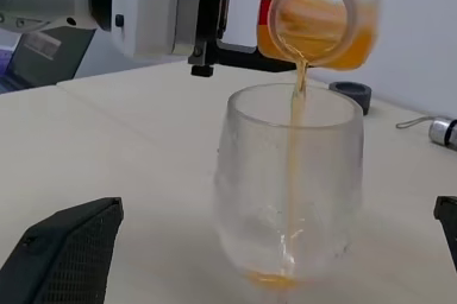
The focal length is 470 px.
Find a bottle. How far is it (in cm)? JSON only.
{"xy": [318, 13], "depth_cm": 17.9}
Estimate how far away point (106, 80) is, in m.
0.73
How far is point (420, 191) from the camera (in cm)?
47.7
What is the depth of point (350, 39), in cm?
17.9
